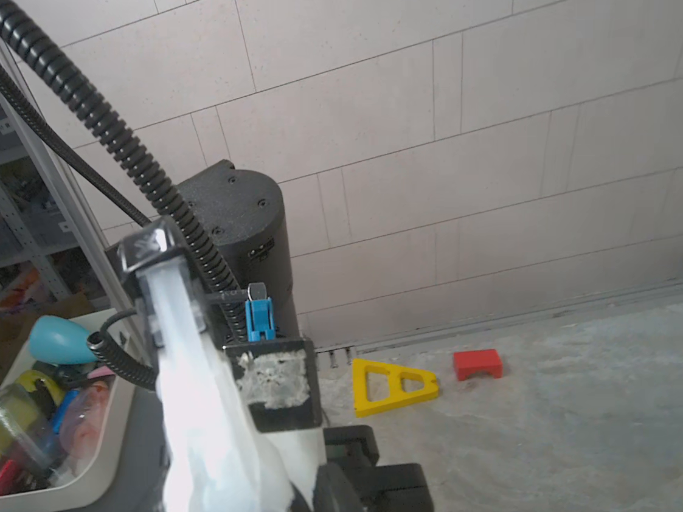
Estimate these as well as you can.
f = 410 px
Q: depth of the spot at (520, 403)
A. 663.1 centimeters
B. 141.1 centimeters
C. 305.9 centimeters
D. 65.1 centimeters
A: D.
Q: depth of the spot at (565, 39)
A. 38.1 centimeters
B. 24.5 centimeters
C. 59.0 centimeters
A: C.
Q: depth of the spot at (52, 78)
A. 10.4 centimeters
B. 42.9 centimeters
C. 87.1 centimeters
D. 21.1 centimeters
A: A.
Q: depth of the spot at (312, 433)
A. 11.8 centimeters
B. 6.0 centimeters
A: A.
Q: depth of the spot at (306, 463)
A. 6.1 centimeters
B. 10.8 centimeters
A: B.
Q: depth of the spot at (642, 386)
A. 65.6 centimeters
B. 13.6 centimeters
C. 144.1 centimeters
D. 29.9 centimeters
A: A.
